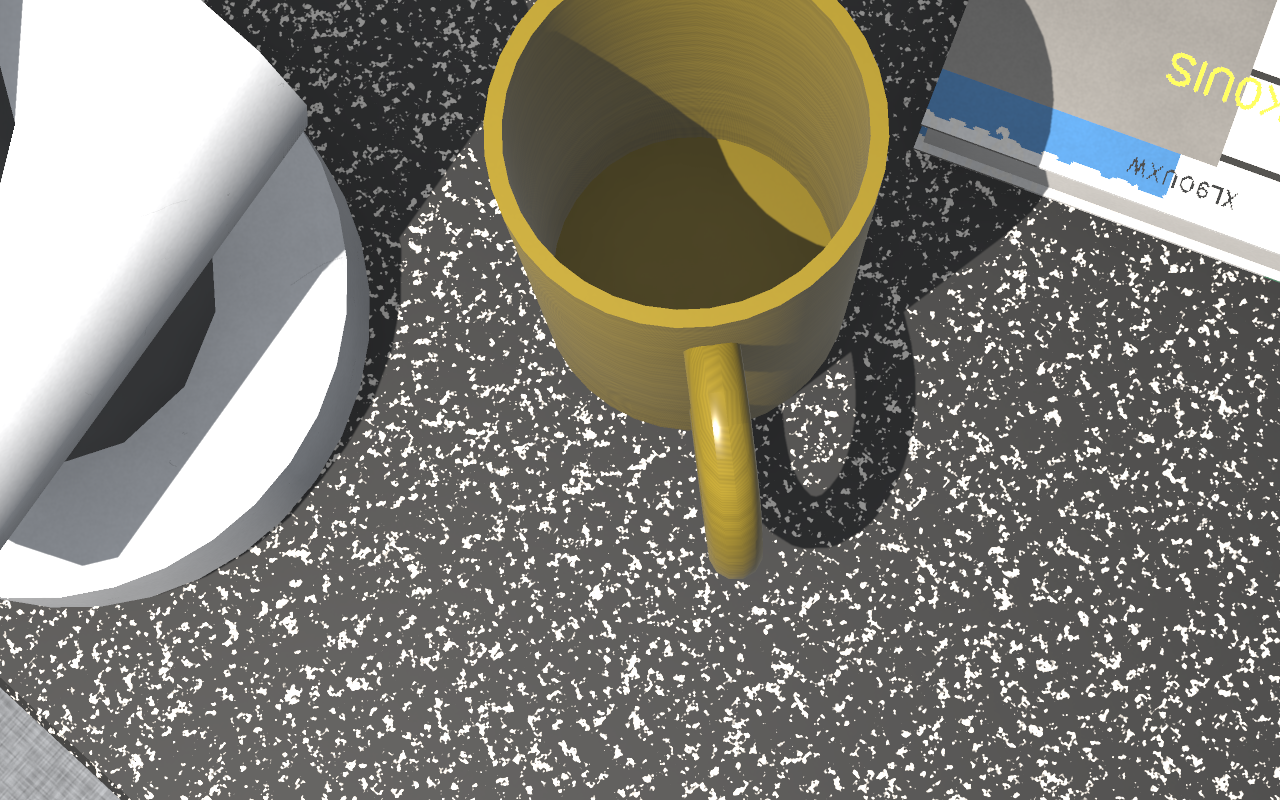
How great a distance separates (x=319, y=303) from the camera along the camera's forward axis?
41.6cm

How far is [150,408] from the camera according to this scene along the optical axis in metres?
0.409

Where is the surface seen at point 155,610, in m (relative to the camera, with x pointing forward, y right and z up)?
(0.443, -0.102, -0.044)

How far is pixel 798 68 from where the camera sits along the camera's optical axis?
382mm

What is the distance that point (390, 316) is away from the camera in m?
0.451

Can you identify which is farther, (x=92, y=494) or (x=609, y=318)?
(x=92, y=494)

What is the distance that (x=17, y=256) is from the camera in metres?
0.316

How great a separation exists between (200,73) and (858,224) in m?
0.107

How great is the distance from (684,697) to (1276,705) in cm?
12.2

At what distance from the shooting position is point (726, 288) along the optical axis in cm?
44.5

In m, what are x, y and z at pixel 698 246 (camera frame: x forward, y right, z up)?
(0.447, 0.012, 0.033)

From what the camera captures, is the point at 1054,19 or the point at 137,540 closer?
the point at 137,540

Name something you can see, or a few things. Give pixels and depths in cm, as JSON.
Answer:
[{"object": "mug", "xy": [691, 210], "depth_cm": 44.8}]

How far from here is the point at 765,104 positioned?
0.415 m

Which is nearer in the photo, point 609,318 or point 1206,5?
point 609,318

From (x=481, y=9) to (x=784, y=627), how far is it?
151 mm

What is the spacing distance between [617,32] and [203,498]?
12.3 cm

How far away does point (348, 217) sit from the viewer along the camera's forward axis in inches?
17.37
